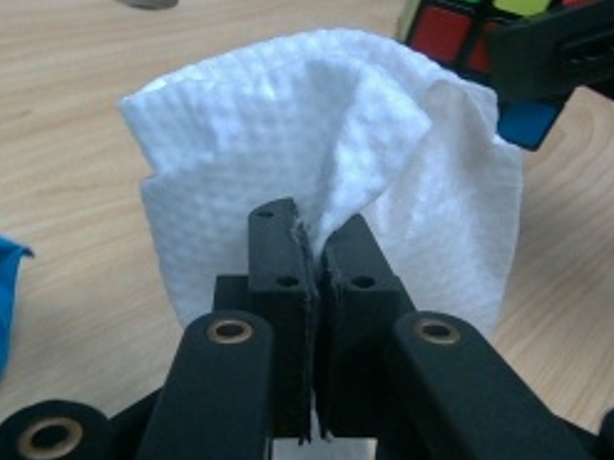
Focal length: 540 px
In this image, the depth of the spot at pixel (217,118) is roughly 10 centimeters.
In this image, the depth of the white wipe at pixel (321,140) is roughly 10 centimeters.
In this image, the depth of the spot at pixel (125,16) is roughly 36 centimeters.
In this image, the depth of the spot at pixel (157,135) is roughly 10 centimeters.
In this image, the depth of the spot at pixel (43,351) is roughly 17 centimeters.
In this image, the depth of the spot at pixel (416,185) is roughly 11 centimeters.
